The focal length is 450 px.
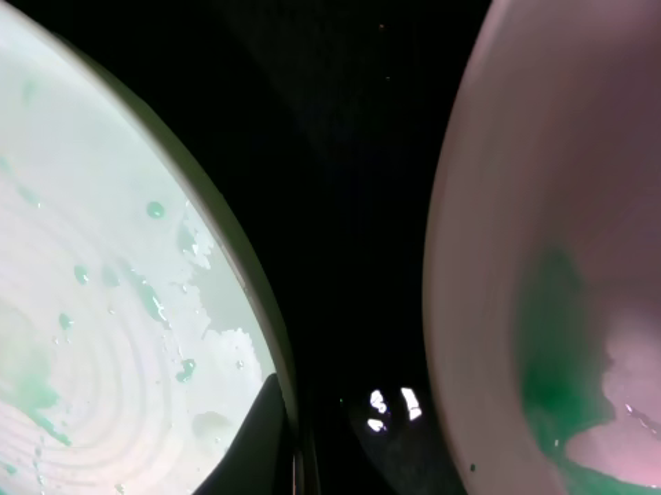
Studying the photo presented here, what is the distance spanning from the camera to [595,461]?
0.265ft

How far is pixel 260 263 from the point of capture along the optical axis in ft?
0.283

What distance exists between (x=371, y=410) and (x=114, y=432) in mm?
70

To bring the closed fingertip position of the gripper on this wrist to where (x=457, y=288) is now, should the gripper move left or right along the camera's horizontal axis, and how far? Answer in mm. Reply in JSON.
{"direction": "right", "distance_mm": 30}

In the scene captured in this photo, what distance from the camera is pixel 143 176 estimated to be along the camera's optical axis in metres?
0.085

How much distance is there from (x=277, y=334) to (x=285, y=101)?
44mm

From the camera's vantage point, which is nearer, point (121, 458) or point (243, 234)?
point (243, 234)

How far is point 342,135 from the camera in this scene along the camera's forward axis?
7.6cm

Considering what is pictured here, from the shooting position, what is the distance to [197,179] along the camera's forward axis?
0.270 ft

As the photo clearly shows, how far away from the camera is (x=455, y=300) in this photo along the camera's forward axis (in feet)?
0.255

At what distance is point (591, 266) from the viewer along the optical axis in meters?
0.068

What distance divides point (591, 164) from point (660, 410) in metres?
0.042

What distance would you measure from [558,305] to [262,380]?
0.190ft

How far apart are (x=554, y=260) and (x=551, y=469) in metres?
0.040

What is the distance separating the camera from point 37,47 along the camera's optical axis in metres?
0.080

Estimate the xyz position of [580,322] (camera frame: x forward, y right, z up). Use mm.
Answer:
(71, 37, -11)

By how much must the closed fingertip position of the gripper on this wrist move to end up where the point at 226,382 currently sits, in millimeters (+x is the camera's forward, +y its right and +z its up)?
(3, -14, 4)

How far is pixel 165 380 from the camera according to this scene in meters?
0.102

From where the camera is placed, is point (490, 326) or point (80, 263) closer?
point (490, 326)

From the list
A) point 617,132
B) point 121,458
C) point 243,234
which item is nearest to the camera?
point 617,132

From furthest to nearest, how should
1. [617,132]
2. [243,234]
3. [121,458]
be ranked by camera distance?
[121,458]
[243,234]
[617,132]

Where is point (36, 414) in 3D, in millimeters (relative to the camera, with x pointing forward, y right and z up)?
(120, -84, -48)

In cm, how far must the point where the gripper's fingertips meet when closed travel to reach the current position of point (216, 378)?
1.7

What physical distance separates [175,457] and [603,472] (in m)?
0.092

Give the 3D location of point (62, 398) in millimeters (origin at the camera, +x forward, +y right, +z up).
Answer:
(114, -73, -41)

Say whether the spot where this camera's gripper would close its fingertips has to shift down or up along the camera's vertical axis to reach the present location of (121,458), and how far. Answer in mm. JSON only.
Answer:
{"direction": "down", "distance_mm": 23}

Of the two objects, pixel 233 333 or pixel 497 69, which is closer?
pixel 497 69
